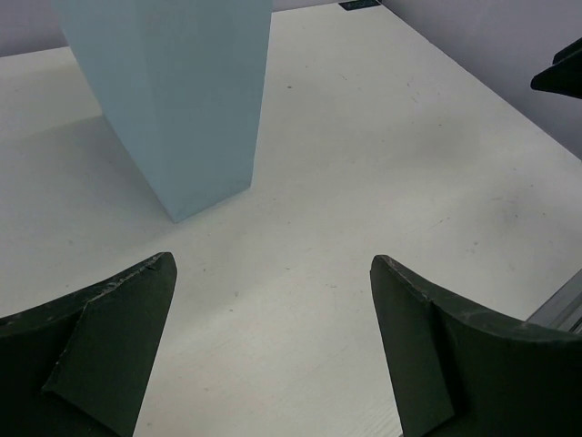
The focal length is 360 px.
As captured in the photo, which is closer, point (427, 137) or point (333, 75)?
point (427, 137)

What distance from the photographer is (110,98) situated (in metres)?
0.38

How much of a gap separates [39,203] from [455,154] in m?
0.59

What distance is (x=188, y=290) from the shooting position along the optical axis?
38.0 centimetres

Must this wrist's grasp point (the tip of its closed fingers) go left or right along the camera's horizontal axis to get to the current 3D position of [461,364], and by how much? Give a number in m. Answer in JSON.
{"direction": "right", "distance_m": 0.042}

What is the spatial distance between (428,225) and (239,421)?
337mm

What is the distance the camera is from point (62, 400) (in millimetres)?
77

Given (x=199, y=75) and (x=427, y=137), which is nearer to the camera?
(x=199, y=75)

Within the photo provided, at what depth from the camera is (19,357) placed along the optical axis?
0.211 ft

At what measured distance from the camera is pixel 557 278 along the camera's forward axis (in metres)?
0.47

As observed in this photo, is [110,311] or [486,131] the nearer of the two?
[110,311]

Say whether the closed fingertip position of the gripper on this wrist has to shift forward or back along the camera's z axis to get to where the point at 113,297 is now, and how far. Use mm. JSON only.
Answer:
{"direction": "back", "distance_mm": 51}

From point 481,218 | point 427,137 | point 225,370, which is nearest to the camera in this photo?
point 225,370

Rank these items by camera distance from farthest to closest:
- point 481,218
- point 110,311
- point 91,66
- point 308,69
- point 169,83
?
1. point 308,69
2. point 481,218
3. point 91,66
4. point 169,83
5. point 110,311

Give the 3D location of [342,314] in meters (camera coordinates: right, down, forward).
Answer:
(0.064, 0.102, 0.395)

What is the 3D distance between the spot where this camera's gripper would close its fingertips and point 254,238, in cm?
28.2

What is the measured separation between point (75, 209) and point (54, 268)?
7.4cm

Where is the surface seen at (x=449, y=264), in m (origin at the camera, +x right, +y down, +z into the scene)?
(0.212, 0.054, 0.455)

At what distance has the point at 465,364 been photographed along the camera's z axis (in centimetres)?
7.1

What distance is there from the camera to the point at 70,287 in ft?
1.19

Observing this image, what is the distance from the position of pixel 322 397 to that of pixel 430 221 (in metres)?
0.28

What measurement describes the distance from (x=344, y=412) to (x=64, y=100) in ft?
1.75

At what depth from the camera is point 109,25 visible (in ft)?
0.84

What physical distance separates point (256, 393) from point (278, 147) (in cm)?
32.5

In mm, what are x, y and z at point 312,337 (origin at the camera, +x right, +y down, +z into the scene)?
(30, 121, 376)

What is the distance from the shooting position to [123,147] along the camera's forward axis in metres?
0.47

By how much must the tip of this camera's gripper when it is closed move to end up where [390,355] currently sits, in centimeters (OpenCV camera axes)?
(4.2, 2.9, -2.8)
